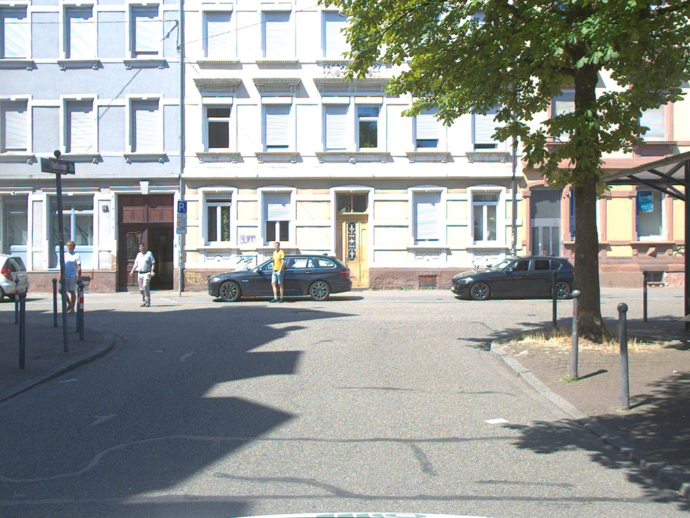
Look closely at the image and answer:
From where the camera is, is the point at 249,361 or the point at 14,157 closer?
the point at 249,361

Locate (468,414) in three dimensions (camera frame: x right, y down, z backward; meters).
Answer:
(1.20, 1.44, -6.79)

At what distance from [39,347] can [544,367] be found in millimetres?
7978

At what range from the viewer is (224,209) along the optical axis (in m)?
33.9

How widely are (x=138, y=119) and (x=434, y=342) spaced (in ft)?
64.7

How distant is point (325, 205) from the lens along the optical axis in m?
27.8

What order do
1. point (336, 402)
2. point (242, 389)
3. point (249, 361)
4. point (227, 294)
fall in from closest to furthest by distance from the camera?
point (336, 402) < point (242, 389) < point (249, 361) < point (227, 294)

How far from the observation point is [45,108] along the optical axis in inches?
1087

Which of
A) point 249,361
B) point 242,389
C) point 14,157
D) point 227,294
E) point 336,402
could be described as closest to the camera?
point 336,402

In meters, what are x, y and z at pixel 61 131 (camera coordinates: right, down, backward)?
(-11.32, -4.83, -27.64)

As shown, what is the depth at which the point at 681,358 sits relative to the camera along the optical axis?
9.01 metres

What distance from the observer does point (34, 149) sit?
27.6 meters

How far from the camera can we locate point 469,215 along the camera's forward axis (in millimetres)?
27869

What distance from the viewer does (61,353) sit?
420 inches

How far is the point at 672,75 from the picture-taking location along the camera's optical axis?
10.8 meters

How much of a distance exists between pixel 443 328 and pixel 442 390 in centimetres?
632

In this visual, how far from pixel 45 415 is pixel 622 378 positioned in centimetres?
641

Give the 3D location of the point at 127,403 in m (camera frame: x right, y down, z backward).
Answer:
(-2.32, 1.46, -7.38)

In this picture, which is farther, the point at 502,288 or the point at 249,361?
the point at 502,288

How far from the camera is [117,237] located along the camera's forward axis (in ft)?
90.9

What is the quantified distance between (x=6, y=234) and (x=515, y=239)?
20.5 metres

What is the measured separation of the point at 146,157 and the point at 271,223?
554cm
